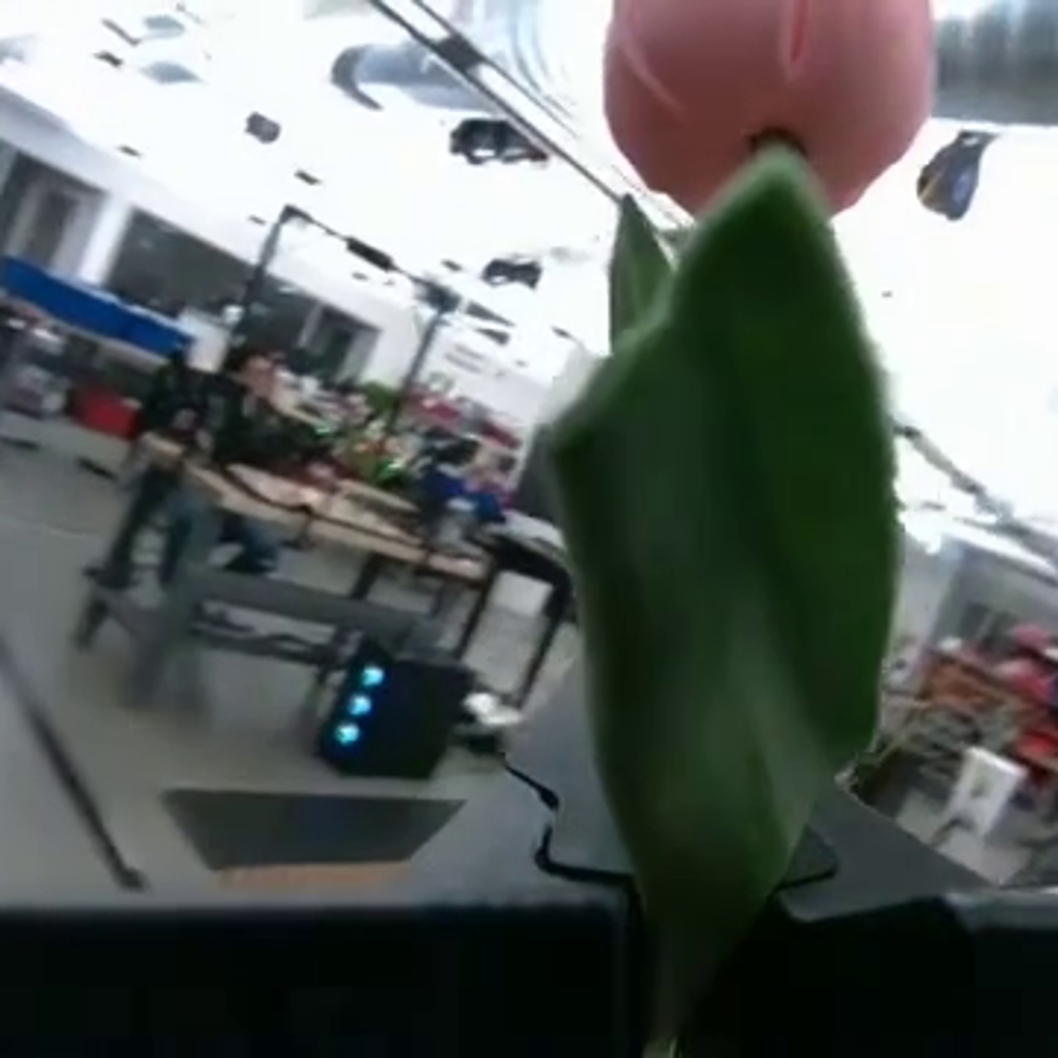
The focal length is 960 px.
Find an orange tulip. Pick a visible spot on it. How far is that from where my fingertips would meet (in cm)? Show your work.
Where the fingertips would meet: pixel (646, 703), depth ~ 11.0 cm
Orange tulip: pixel (733, 72), depth ~ 10.1 cm
Forward = object depth - fingertip depth = 10.1 - 11.0 = -0.9 cm
Right of the fingertips ~ 0.9 cm
Down from the fingertips ~ -6.9 cm
Total distance = sqrt(forward**2 + right**2 + down**2) = sqrt((-0.9)**2 + 0.9**2 + (-6.9)**2) = 7.0 cm
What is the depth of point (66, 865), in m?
2.23
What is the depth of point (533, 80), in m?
2.93
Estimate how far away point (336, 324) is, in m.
4.69
